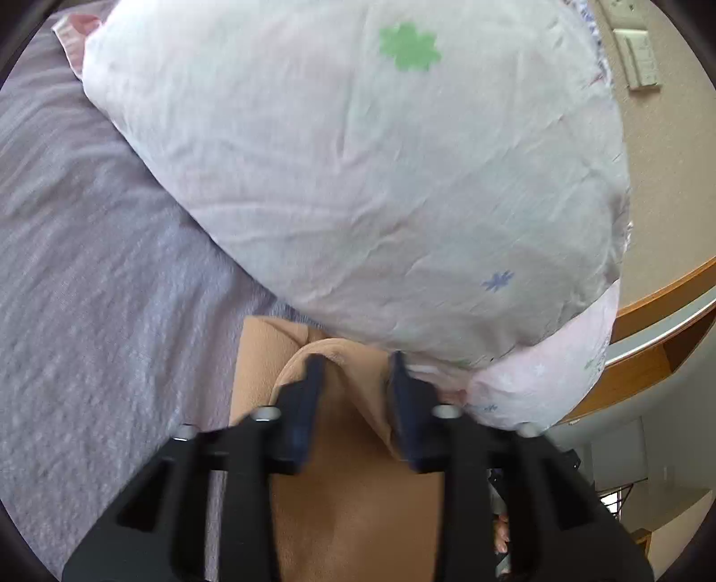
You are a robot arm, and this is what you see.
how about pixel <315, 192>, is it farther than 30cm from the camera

No.

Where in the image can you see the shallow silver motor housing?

This photo doesn't show any shallow silver motor housing.

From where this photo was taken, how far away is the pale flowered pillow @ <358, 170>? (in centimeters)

Around 13.5cm.

